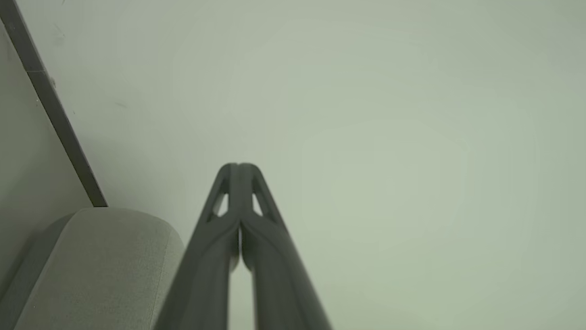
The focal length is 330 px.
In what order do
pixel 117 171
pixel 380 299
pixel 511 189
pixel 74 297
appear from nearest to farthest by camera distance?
1. pixel 74 297
2. pixel 117 171
3. pixel 511 189
4. pixel 380 299

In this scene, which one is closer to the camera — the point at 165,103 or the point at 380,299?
the point at 165,103

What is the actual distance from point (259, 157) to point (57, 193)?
549 mm

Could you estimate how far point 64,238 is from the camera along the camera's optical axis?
0.63 m

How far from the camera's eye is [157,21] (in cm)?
63.7

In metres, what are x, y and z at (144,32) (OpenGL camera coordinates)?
(-0.316, 0.282, -0.649)

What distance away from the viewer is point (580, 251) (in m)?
1.30

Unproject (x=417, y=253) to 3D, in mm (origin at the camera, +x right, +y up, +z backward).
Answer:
(419, -300, -1238)

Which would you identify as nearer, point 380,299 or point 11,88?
point 11,88

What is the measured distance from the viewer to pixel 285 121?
836mm

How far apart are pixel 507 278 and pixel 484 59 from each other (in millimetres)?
960

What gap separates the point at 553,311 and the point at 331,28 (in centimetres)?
161.7

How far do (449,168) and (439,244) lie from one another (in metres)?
0.34

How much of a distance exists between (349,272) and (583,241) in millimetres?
793

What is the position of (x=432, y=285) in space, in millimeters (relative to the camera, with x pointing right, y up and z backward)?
(518, -446, -1374)

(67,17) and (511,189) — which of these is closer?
(67,17)

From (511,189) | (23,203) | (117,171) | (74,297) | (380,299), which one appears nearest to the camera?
(74,297)

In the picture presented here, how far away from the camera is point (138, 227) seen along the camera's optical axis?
2.269 ft

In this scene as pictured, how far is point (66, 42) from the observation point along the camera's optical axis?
0.64 metres

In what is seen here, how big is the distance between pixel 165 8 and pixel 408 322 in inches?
61.70

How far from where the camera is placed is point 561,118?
2.948ft

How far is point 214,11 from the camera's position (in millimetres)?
640

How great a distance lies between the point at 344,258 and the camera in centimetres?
123.6
